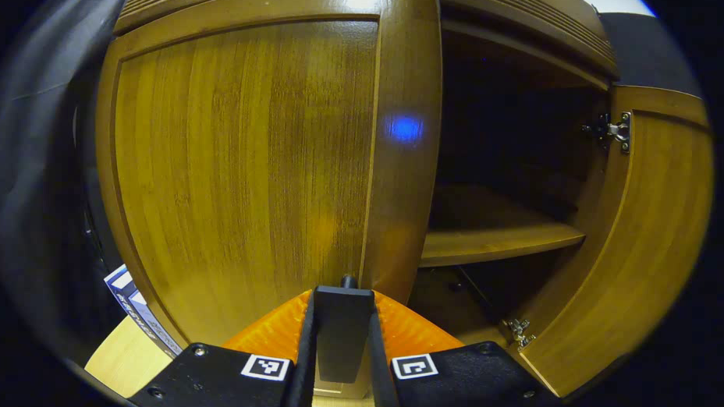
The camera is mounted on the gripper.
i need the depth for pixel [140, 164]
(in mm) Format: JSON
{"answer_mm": 134}
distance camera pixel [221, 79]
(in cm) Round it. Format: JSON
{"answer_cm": 11}
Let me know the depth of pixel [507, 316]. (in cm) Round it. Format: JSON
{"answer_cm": 36}
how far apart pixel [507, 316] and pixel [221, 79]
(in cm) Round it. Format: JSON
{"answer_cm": 54}
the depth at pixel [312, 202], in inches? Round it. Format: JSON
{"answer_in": 6}
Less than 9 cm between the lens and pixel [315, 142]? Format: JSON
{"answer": false}
